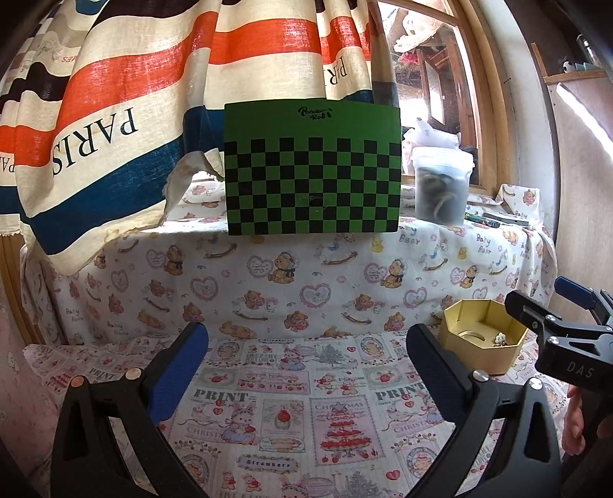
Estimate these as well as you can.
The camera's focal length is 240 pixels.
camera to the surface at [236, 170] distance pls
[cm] 20.3
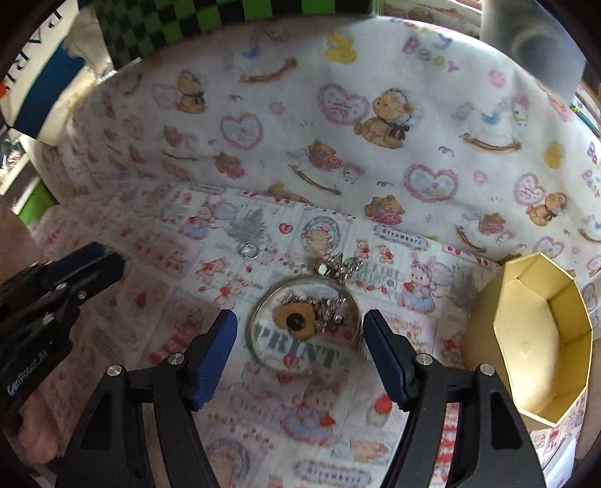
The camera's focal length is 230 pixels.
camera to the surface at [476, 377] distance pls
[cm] 5.6
